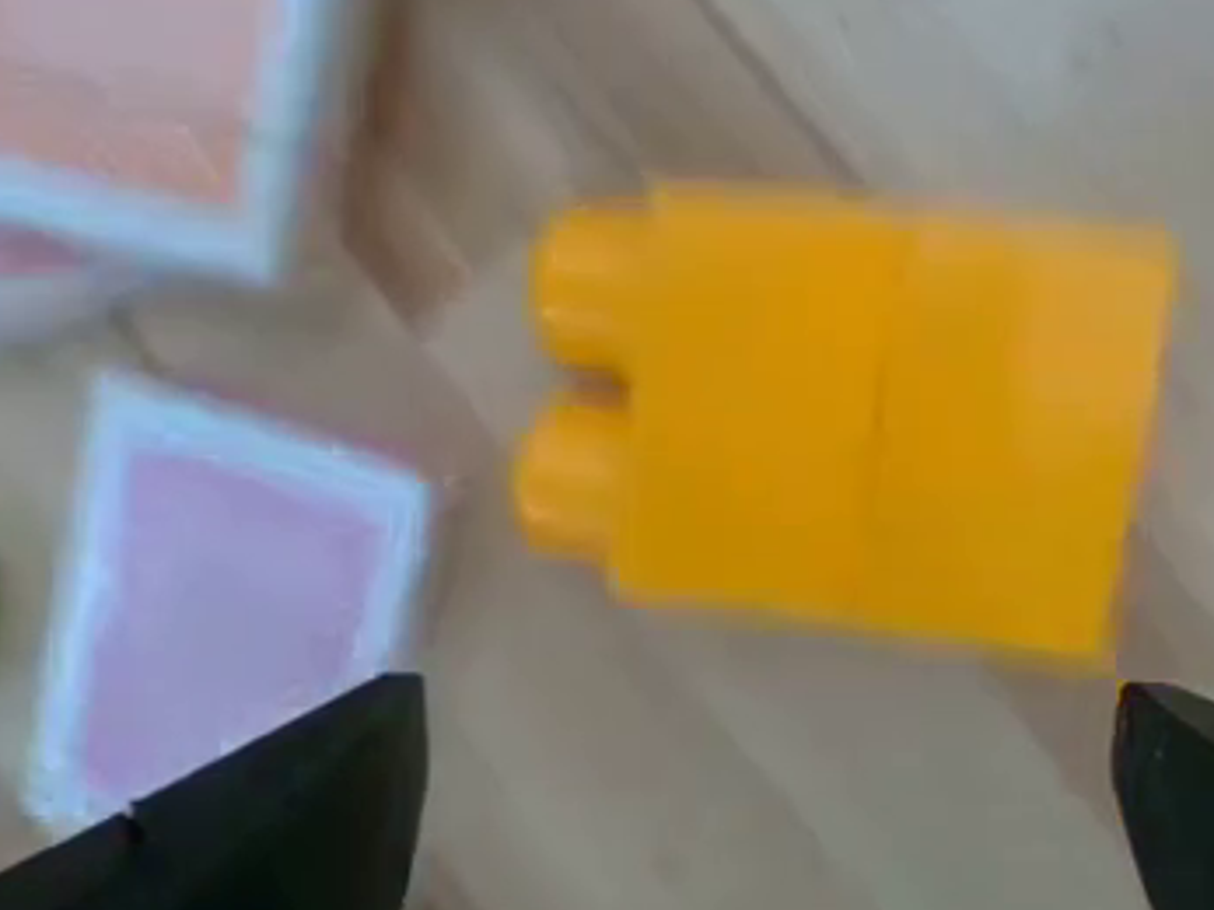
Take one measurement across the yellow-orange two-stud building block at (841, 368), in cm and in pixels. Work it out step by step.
Physical size ≈ 6.2 cm
Edge pixels: (805, 618), (865, 206)
Size in the image = √((865 − 805)² + (618 − 206)²) = 416 px
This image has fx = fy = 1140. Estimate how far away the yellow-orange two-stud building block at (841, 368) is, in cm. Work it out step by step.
Depth = focal length × physical size / size in the image = 1140 × 6.2 / 416 = 17.0 cm
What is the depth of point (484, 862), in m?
0.227
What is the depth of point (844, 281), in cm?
16.6
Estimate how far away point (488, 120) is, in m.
0.203
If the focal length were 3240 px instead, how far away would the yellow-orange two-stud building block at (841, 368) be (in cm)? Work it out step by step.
Depth = focal length × physical size / size in the image = 3240 × 6.2 / 416 = 48.3 cm
